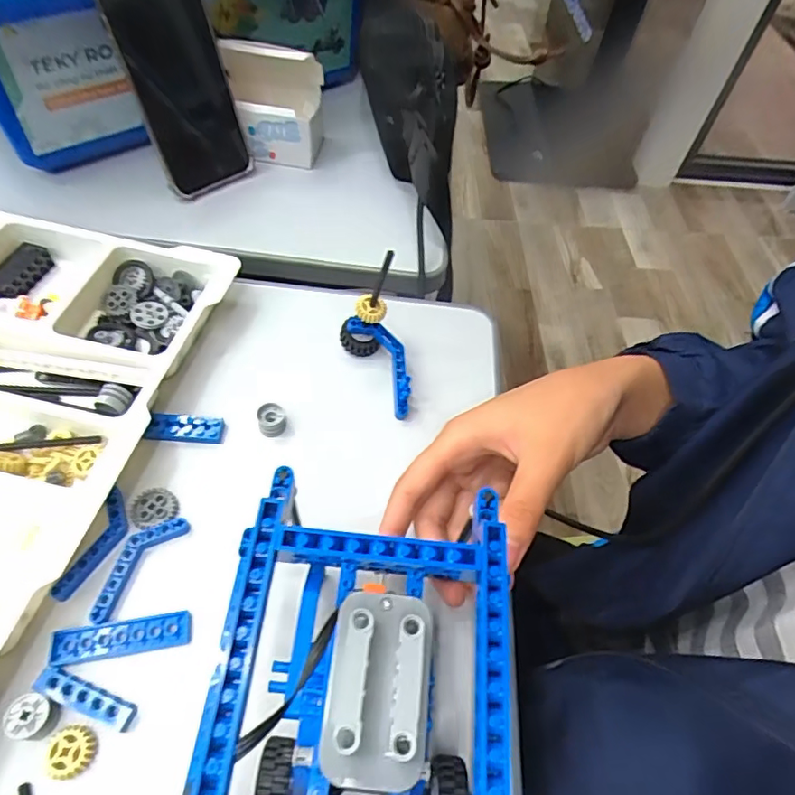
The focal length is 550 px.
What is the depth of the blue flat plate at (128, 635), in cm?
27.1
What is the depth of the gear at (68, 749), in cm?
24.2
